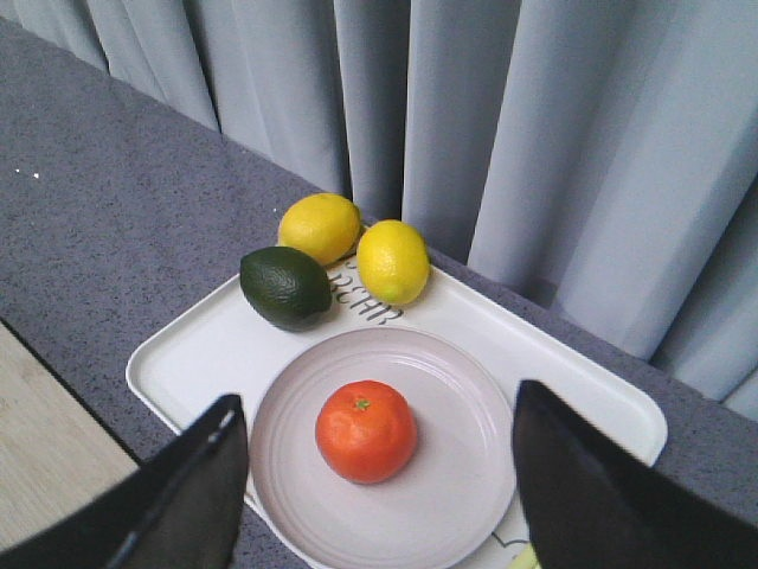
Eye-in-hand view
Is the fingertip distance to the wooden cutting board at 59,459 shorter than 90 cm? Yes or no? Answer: yes
